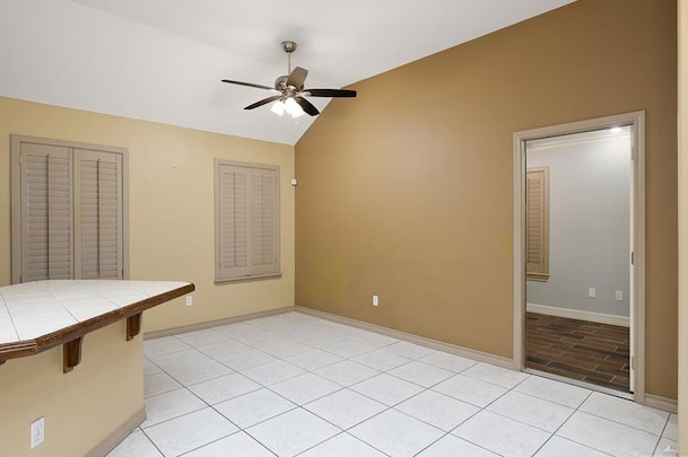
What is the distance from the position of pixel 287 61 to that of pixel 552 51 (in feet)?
8.71

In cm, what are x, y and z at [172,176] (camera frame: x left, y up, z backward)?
(215, 65, -481)

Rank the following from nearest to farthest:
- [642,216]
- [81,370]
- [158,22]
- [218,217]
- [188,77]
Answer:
[81,370] → [642,216] → [158,22] → [188,77] → [218,217]

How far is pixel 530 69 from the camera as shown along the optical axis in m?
3.49

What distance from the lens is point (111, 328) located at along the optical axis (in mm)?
2364

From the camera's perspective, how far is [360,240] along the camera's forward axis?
5046 mm

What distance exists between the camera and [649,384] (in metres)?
2.86

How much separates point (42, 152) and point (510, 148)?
15.2 ft

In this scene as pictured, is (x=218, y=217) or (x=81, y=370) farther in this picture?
(x=218, y=217)

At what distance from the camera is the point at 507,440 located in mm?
2415

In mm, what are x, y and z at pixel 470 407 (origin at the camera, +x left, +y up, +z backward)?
(-947, -1346, -2857)

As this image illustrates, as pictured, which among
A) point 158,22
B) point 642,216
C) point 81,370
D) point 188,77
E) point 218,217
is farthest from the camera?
point 218,217

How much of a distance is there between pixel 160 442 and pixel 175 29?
3481mm

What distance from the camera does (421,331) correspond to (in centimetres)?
434

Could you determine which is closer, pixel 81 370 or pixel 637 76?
pixel 81 370

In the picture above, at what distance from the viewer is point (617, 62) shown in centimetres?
301

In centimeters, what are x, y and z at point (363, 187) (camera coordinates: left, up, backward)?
(-25, 53, -501)

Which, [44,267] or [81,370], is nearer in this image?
[81,370]

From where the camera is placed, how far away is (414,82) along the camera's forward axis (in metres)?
4.40

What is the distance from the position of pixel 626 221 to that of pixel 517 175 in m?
2.70

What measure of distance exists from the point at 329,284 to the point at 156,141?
9.57 feet

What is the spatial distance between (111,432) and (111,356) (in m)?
0.46

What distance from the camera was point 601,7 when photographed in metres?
3.07
